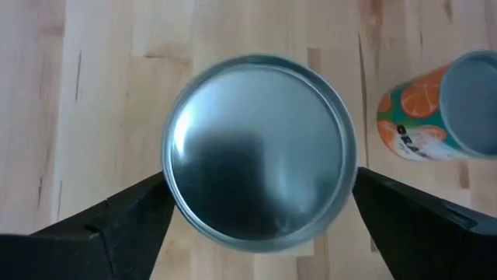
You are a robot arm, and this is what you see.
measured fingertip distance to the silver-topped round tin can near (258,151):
0.9 in
